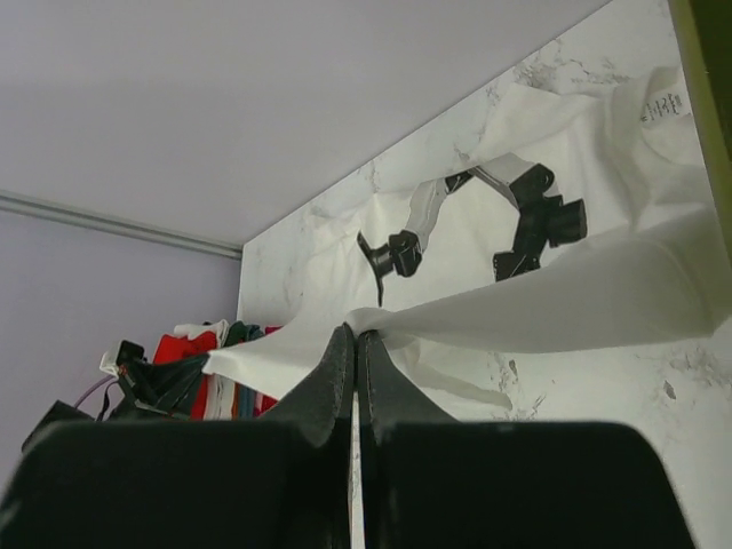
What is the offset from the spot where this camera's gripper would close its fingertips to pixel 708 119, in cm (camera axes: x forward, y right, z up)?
(2.4, 13.7, 8.2)

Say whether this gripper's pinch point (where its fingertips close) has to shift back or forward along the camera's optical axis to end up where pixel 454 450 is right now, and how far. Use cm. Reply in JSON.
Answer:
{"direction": "back", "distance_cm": 11.6}

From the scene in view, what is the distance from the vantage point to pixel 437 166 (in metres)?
0.551

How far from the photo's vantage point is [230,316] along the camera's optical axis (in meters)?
1.038

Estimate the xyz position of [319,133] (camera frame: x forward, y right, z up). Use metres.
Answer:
(0.612, -0.061, 0.195)

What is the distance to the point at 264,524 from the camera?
0.100ft

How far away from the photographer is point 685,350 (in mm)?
308

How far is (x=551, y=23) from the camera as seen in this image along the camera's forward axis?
16.83 inches

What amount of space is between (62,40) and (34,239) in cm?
51.3

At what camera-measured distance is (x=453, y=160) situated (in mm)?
530

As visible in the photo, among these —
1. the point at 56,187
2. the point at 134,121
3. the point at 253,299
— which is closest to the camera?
the point at 134,121

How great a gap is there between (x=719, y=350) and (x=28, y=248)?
101.5 cm

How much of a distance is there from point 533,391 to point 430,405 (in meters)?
0.347

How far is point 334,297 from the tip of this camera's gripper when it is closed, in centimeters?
53.8

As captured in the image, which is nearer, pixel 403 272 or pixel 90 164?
pixel 403 272

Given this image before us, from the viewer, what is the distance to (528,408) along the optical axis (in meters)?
0.393

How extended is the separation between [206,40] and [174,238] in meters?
0.596

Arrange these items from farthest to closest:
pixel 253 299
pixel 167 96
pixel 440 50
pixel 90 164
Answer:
pixel 253 299 > pixel 90 164 > pixel 167 96 > pixel 440 50

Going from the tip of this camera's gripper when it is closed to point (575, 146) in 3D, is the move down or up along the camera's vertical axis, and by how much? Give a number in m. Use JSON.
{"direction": "up", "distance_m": 0.135}

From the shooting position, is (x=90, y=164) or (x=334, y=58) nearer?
(x=334, y=58)

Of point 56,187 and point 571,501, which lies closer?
point 571,501

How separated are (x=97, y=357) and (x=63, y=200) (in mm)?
303

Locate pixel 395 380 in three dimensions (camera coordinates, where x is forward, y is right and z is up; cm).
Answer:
(9.8, 0.7, -2.3)

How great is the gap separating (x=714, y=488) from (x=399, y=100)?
0.471 metres

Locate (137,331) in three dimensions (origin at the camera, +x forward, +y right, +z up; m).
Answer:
(0.911, -0.464, -0.114)

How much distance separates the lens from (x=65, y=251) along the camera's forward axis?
0.860 m

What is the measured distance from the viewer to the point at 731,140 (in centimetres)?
16.7
